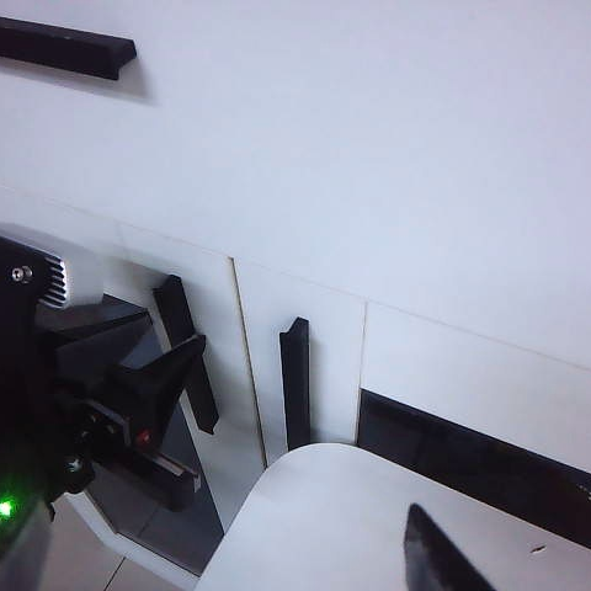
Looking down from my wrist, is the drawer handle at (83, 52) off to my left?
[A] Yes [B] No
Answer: [A] Yes
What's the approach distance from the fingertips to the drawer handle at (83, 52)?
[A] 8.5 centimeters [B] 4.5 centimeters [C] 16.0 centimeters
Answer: [C] 16.0 centimeters
